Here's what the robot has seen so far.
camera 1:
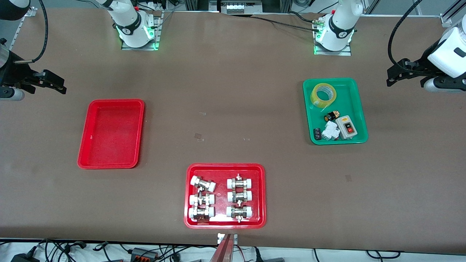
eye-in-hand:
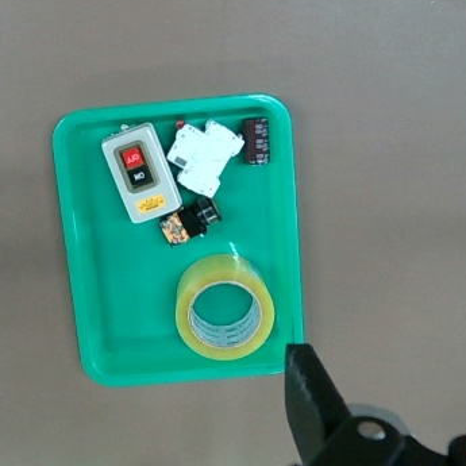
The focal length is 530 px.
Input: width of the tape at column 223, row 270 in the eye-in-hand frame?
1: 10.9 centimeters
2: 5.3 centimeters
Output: 1
